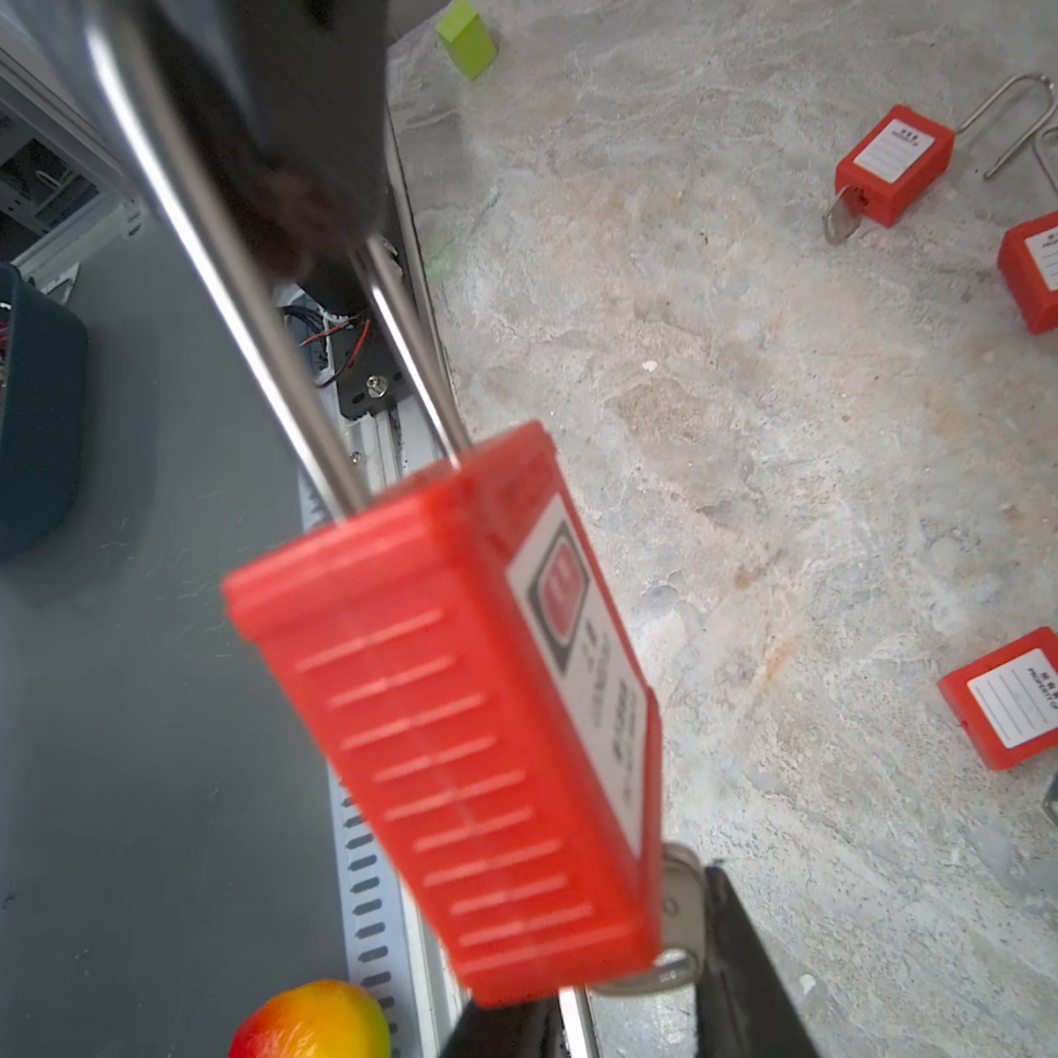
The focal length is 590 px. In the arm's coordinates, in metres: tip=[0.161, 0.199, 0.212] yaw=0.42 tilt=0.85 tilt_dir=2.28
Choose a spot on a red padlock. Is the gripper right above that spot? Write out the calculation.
Red padlock: pixel (1026, 699)
Spot straight below the gripper: (604, 910)
Error right in the image ~ 0.119 m
Error up in the image ~ 0.048 m
Image right, in the arm's axes = (cos(yaw), sin(yaw)) = (cos(0.42), sin(0.42)) = (0.913, 0.408)
Image up, in the arm's axes = (-sin(yaw), cos(yaw)) = (-0.408, 0.913)
Move = error right * image right + error up * image up = 0.119 * (0.913, 0.408) + 0.048 * (-0.408, 0.913) = (0.089, 0.092) m
Goal = tip + move = (0.161, 0.199) + (0.089, 0.092) = (0.250, 0.291) m
Distance to move = sqrt(0.089**2 + 0.092**2) = 0.128 m
Lined up (within 0.02 m)? 0.128 >= 0.02, so no
